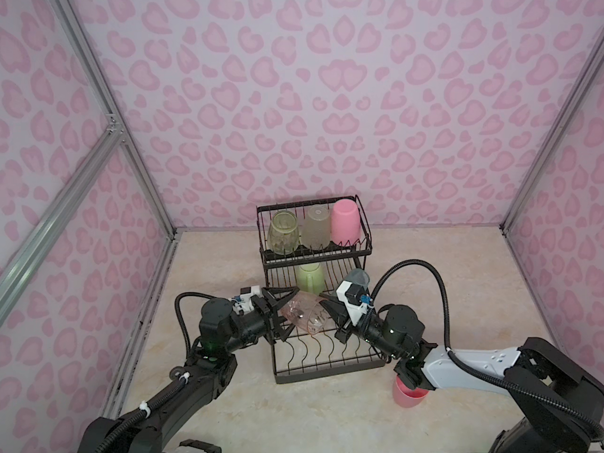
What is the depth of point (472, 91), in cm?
91.4
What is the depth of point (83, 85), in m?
0.837
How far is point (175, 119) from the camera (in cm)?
96.2
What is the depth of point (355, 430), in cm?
82.0
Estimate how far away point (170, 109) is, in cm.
93.7
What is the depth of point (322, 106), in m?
0.950
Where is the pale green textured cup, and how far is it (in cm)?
(315, 227), 87.2 cm
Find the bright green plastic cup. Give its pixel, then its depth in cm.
(284, 237), 84.7 cm
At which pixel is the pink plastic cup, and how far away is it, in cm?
(345, 224), 87.8 cm
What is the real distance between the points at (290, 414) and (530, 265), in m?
0.891
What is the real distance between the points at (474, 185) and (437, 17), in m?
0.516
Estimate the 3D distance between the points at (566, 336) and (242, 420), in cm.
90.5
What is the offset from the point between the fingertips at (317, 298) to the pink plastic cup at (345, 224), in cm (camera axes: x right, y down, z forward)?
6.8, -17.2, 10.4
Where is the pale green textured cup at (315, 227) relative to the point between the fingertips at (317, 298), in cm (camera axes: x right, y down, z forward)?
-0.7, -16.5, 9.8
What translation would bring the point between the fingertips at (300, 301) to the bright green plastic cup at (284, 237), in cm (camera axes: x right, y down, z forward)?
-4.2, -14.6, 5.4
